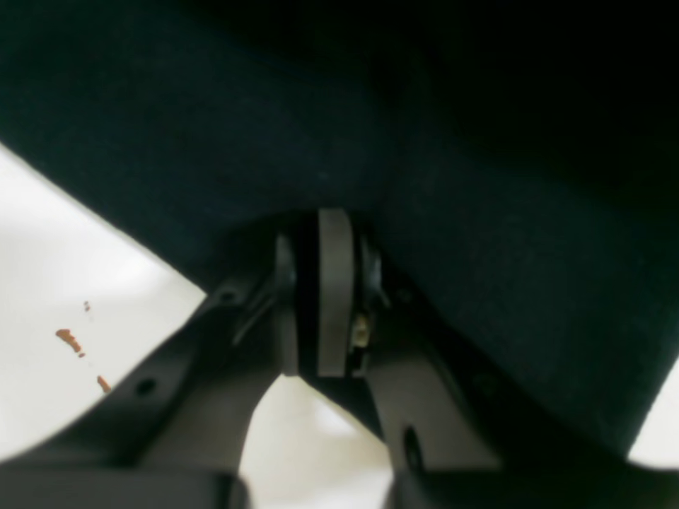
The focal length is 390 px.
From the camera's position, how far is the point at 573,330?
12.3cm

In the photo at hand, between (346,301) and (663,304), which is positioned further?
(663,304)

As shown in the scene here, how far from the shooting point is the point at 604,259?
124mm

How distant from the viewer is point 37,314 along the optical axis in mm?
101

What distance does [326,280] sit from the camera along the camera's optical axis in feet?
0.29

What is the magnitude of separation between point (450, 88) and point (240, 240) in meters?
0.08

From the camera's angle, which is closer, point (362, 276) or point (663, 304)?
point (362, 276)

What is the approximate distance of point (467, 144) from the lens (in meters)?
0.12

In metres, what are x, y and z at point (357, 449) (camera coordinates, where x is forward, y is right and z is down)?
(0.118, 0.005, 0.060)

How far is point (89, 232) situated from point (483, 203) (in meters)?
0.11

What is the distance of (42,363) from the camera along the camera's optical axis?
4.02 inches

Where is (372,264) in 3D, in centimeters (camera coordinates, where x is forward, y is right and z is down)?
(8.9, 0.7, 0.2)

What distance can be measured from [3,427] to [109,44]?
111mm

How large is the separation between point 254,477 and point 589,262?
123 millimetres

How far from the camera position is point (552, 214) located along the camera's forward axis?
0.399 feet

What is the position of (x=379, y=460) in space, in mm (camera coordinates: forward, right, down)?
(119, 12, 64)

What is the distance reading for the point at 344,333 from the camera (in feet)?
0.30

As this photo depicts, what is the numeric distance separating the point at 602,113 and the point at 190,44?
12.6 cm

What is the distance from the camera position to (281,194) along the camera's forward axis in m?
0.11

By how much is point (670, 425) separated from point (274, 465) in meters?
0.13
